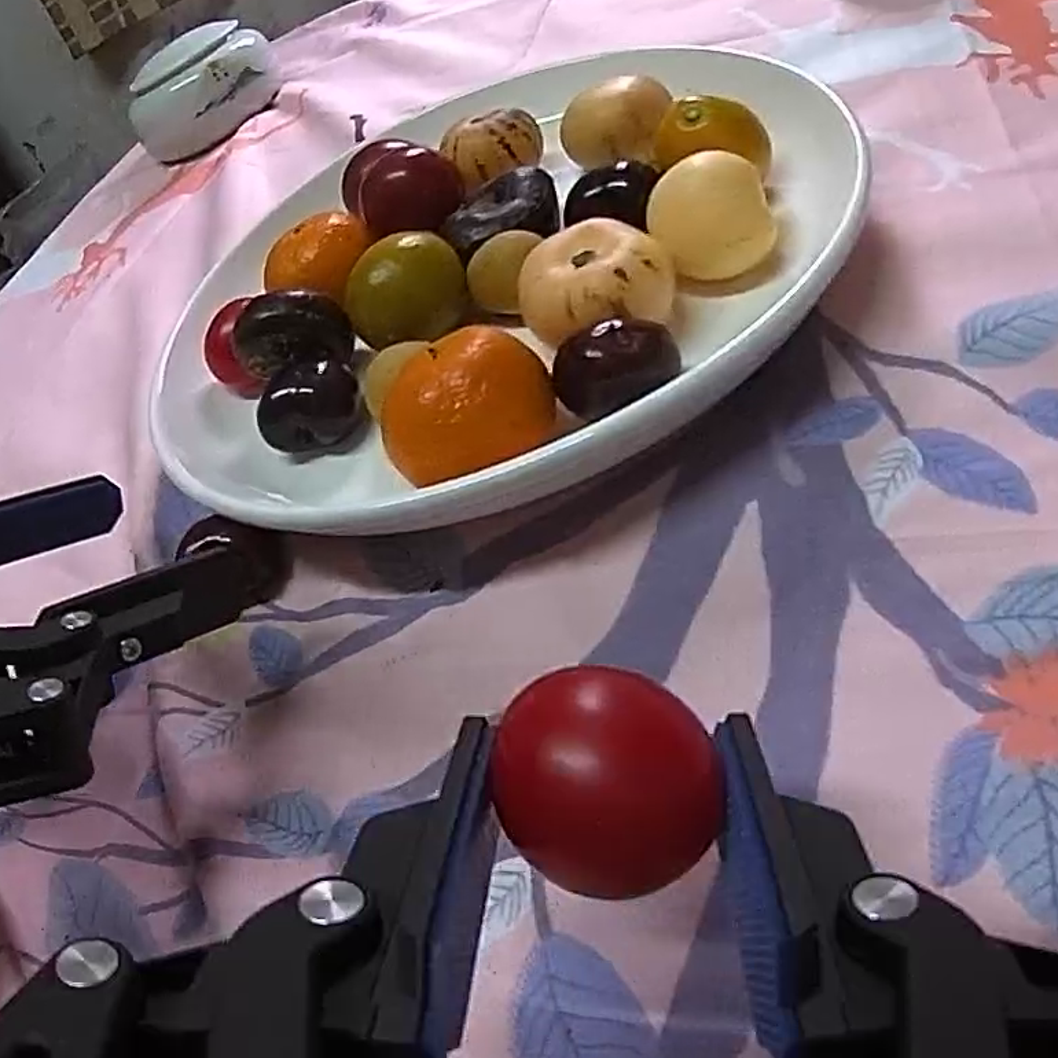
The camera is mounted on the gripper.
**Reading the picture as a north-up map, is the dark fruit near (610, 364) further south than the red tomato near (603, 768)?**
no

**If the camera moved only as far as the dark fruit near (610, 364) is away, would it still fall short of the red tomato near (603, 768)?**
no

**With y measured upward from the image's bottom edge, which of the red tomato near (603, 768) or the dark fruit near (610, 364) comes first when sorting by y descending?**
the dark fruit

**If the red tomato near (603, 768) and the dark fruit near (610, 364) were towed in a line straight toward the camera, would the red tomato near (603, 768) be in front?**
yes

